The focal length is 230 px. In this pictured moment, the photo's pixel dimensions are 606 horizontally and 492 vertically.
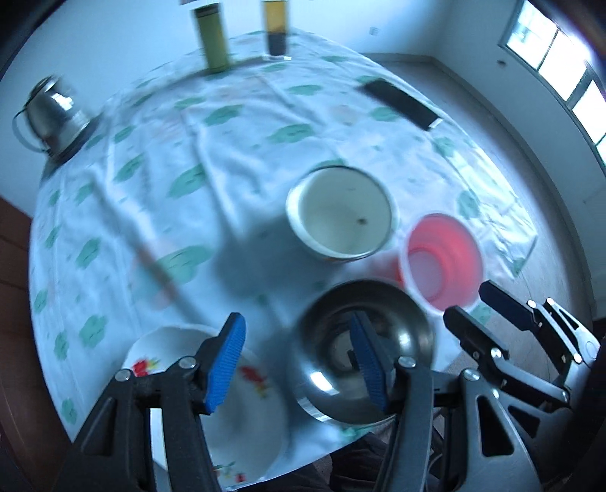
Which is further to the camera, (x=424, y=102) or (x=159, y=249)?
(x=424, y=102)

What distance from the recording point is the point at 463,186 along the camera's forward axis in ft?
0.943

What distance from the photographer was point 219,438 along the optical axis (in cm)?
18.6

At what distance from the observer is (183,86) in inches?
14.45

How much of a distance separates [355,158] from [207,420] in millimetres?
375

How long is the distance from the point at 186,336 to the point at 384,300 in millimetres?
180

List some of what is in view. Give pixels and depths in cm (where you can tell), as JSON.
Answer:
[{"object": "cloud-print tablecloth", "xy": [235, 159], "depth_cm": 29.2}, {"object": "white enamel bowl", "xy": [340, 215], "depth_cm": 26.7}, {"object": "pink bowl", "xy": [443, 262], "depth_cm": 24.6}, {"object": "black phone", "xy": [401, 105], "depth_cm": 33.5}, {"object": "amber jar", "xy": [276, 31]}, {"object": "green flask", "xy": [212, 42]}]

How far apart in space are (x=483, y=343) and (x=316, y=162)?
277 mm

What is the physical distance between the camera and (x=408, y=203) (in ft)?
0.900

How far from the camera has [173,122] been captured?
32.4cm

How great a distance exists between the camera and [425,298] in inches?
9.37

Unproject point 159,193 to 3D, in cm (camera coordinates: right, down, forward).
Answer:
(-19.3, -9.2, 27.7)

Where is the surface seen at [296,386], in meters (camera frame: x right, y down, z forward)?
(0.000, 0.100, 0.162)

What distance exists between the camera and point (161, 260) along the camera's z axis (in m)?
0.247

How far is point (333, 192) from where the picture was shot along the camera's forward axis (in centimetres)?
25.9

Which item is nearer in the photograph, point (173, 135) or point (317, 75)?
point (173, 135)

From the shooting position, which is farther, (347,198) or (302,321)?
(347,198)

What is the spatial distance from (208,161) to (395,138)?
0.291 meters
